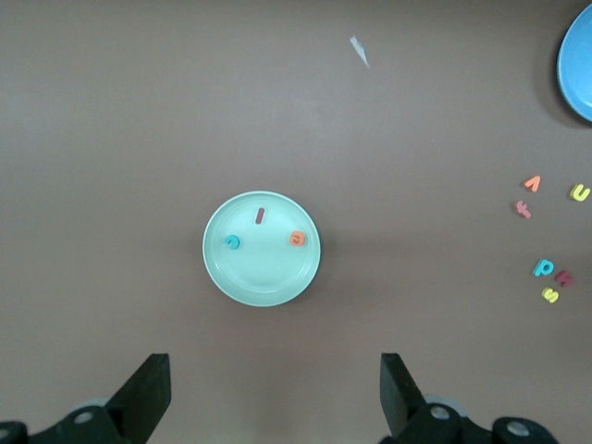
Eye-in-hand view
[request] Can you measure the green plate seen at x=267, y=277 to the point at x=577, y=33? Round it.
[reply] 62 centimetres
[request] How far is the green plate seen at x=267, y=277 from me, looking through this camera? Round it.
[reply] 63 centimetres
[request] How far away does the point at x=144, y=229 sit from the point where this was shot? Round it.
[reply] 62 centimetres
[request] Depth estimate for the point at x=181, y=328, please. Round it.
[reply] 65 centimetres
